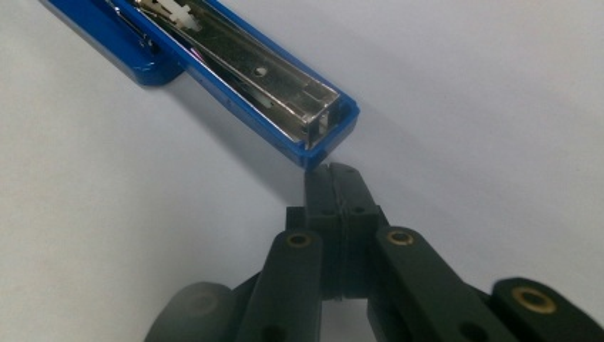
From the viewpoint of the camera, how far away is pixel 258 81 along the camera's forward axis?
9.4cm

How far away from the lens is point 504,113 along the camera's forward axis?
13.0 cm

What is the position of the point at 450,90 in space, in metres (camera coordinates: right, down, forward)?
(0.065, -0.035, 0.135)

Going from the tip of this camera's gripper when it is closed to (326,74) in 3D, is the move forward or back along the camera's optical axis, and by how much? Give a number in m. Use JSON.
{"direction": "forward", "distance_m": 0.026}

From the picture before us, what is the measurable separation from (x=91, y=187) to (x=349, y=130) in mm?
101

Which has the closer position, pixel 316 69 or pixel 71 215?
pixel 71 215

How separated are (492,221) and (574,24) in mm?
113

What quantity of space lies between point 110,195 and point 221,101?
0.190 feet

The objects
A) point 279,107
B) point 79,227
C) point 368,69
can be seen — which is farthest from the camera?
point 368,69

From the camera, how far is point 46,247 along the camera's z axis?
0.11m

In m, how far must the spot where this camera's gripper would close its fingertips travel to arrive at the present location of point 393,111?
0.05

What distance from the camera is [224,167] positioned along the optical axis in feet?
0.40

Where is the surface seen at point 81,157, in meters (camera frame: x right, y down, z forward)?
(-0.089, -0.005, 0.124)

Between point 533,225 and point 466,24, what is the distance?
9.8 cm

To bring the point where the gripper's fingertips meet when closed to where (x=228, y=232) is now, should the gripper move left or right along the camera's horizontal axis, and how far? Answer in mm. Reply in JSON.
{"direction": "left", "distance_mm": 35}

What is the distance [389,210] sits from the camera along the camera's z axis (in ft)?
0.38

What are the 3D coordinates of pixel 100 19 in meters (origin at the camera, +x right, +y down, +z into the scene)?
(-0.090, -0.068, 0.137)

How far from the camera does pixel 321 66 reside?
140 mm

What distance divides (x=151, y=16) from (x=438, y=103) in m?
0.12

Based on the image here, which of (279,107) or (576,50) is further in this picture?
(576,50)

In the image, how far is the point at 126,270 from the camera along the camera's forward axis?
10.8cm

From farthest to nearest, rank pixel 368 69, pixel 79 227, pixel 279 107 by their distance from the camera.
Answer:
pixel 368 69 > pixel 79 227 > pixel 279 107

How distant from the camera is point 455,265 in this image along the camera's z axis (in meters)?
0.11

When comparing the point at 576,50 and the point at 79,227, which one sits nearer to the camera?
the point at 79,227

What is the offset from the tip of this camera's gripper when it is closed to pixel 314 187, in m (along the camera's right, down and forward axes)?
(-0.005, -0.002, -0.023)

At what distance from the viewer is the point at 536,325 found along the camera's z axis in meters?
0.05

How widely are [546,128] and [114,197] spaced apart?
0.575ft
